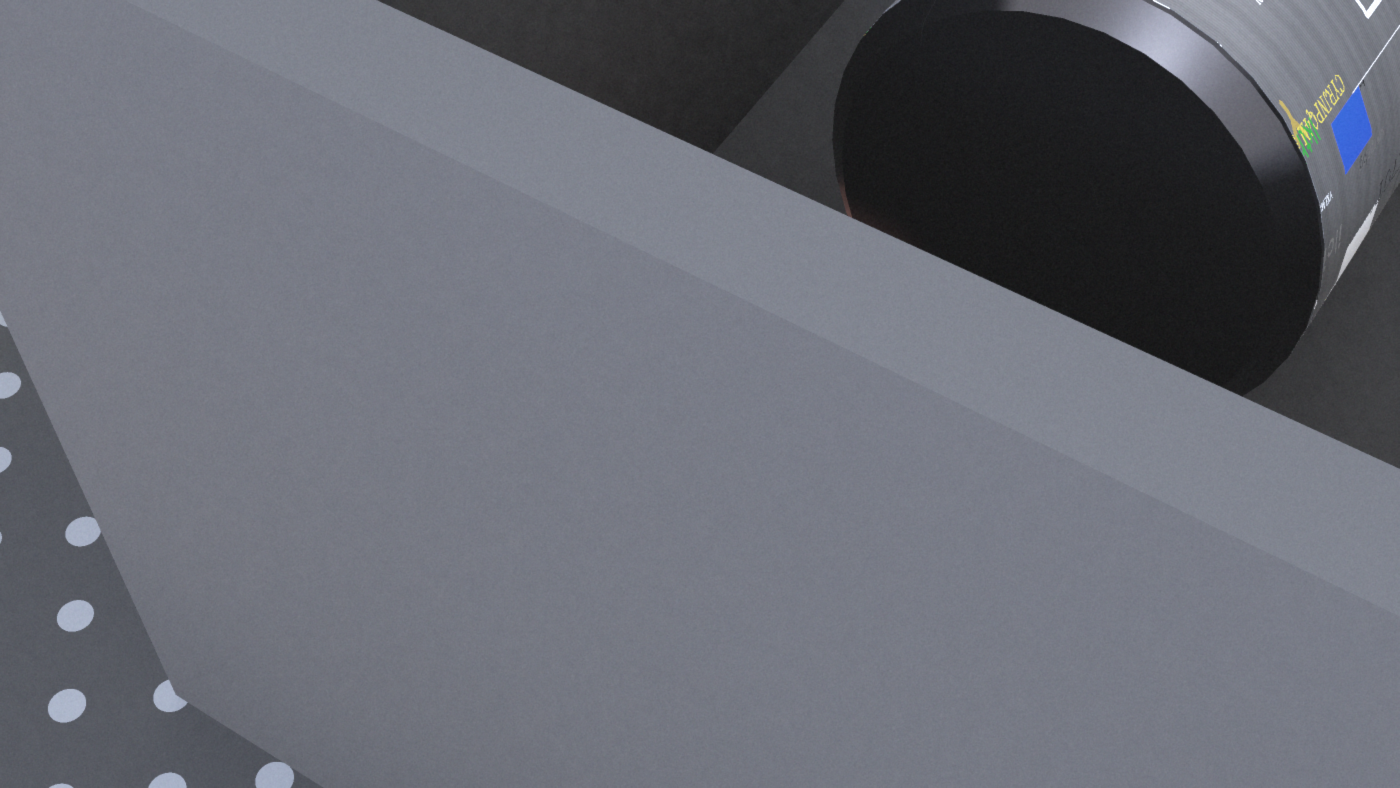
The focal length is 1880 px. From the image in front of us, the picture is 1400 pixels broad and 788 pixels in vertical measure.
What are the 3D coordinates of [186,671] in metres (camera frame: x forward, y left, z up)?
(0.297, 0.081, -0.044)

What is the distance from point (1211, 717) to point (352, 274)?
0.279 feet

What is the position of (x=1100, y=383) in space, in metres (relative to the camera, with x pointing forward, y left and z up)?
(0.137, -0.029, 0.001)

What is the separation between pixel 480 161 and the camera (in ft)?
0.493

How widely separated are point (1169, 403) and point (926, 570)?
0.028m

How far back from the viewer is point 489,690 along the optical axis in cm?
22.9

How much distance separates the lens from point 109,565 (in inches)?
12.80

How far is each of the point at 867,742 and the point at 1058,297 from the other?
0.104 metres

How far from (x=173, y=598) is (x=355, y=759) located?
36 millimetres

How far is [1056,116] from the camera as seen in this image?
0.817 ft

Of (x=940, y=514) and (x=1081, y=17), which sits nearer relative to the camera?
(x=940, y=514)

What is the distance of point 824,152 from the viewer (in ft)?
1.252

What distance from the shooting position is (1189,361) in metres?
0.262

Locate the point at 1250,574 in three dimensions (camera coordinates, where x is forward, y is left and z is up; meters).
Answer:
(0.132, -0.039, -0.013)

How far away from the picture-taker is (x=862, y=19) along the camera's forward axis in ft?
1.330

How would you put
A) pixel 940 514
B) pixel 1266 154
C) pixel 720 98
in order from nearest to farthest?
pixel 940 514, pixel 1266 154, pixel 720 98

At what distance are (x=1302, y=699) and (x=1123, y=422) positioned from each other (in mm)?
25

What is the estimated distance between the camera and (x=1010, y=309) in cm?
14.2

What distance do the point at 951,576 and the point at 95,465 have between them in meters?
0.141

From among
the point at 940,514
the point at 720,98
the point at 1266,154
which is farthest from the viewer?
the point at 720,98

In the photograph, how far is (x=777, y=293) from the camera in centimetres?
14.2

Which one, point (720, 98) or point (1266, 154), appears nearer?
point (1266, 154)

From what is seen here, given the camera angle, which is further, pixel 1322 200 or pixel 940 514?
pixel 1322 200
